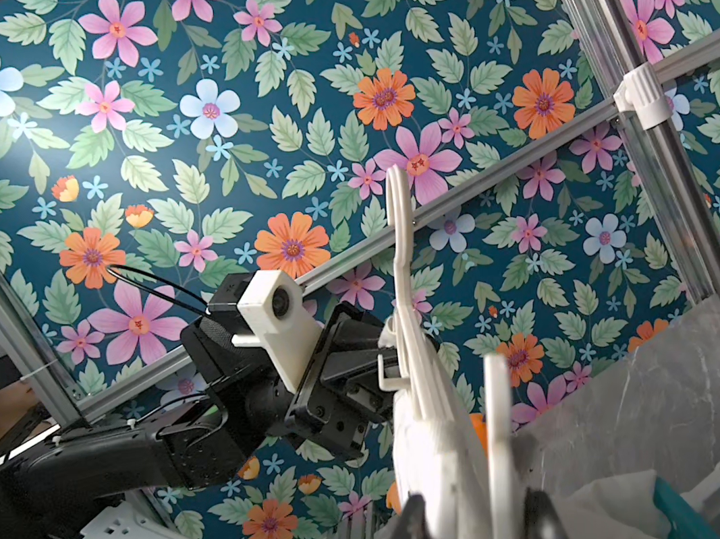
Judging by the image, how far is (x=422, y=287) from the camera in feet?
2.684

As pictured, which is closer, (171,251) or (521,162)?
(521,162)

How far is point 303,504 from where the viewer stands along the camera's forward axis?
2.878 feet

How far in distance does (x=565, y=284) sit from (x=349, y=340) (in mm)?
599

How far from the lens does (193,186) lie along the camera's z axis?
0.829 m

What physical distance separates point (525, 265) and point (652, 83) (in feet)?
1.559

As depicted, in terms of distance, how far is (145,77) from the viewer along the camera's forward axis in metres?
0.813

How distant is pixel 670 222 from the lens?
0.743 m

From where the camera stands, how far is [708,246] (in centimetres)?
36.1

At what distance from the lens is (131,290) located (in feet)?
2.807

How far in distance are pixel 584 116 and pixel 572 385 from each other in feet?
1.567

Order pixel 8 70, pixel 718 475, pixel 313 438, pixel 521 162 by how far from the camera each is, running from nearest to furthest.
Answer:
pixel 313 438 < pixel 718 475 < pixel 521 162 < pixel 8 70

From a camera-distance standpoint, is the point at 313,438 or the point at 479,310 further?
the point at 479,310

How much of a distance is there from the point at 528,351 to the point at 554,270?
15.1cm

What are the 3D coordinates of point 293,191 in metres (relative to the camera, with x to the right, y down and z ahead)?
(-0.103, -0.125, 0.815)

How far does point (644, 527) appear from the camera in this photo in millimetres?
342

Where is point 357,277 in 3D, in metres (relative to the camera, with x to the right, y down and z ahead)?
(0.005, 0.012, 0.826)

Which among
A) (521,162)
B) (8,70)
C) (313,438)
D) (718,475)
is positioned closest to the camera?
(313,438)

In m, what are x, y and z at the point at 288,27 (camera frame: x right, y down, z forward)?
(-0.108, -0.372, 0.786)

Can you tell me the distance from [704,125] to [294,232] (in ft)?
2.215

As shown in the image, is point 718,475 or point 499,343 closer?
point 718,475

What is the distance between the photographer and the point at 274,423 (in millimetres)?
409

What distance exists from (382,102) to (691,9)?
1.573 ft
